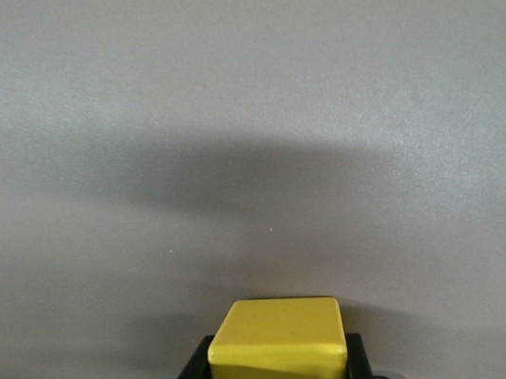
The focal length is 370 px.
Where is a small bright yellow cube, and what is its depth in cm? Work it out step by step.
Pixel: (277, 352)
Edges: (211, 372), (345, 372)
Apparent span = 345 - 211 = 134 px
Real span ~ 4.8 cm
Depth = focal length * real span / apparent span = 370 * 4.8 / 134 = 13.3 cm
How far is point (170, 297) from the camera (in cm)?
18.0
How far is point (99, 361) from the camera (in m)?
0.19
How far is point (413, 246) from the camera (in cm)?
17.1
